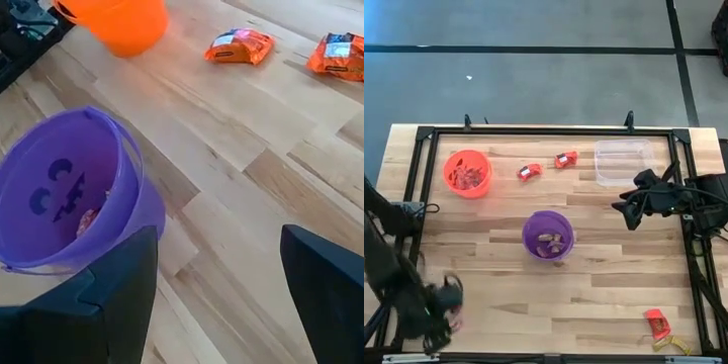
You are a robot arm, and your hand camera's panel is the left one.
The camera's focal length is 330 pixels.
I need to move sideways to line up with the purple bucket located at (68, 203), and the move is 156 millimetres left.
